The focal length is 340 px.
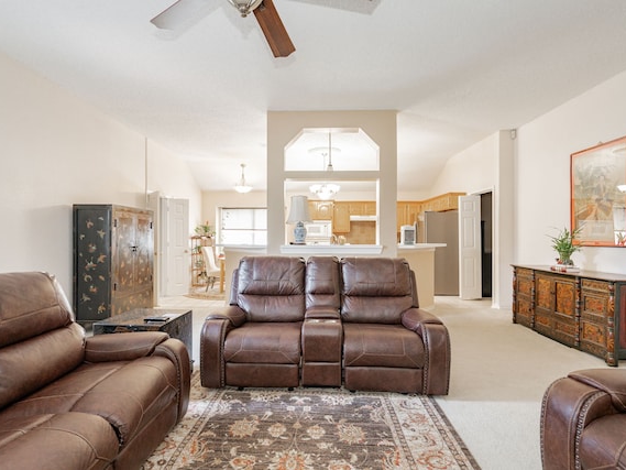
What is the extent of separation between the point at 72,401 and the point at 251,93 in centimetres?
361

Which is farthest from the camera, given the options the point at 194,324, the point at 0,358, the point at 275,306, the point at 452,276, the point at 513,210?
the point at 452,276

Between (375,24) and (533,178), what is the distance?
12.3 ft

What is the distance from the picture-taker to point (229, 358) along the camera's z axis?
2.55 meters

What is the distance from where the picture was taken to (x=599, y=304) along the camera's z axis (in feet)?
11.1

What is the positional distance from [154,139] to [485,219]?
21.5ft

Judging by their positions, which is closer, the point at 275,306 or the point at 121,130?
the point at 275,306

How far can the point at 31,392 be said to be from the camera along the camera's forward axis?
1569 millimetres

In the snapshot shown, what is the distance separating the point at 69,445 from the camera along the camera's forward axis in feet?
3.74

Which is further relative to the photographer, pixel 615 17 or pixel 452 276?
pixel 452 276

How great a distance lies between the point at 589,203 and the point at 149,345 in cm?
483

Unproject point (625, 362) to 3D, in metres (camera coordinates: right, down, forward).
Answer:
(3.04, 1.24, 3.37)

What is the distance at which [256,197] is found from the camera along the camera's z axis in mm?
9647

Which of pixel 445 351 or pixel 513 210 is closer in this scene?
pixel 445 351

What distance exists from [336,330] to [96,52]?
3.38 metres

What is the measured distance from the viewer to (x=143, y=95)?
4.16 metres

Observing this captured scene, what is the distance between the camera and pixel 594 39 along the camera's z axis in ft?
9.95

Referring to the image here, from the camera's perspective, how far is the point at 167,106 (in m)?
4.51

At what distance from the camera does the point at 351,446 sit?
6.32 ft

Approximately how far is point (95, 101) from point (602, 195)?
6.26 metres

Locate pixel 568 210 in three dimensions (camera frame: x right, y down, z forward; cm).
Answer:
(330, -31, 446)

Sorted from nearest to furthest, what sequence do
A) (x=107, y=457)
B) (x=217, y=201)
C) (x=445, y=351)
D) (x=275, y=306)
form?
1. (x=107, y=457)
2. (x=445, y=351)
3. (x=275, y=306)
4. (x=217, y=201)

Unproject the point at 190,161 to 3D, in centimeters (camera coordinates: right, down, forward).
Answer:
(-287, -172, 788)
